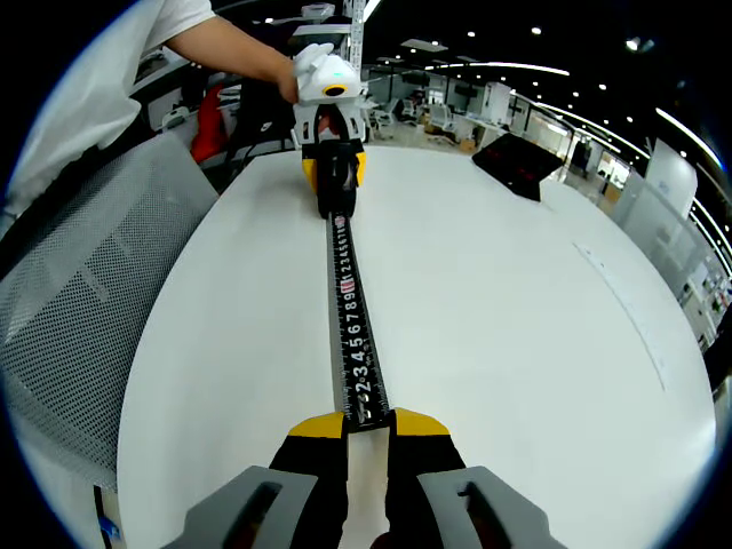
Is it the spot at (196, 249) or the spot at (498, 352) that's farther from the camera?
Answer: the spot at (196, 249)
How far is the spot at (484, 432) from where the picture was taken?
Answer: 4.7 in
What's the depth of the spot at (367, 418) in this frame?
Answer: 4.4 in
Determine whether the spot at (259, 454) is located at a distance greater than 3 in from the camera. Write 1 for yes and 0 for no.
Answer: 1
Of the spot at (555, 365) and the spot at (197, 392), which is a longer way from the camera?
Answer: the spot at (555, 365)
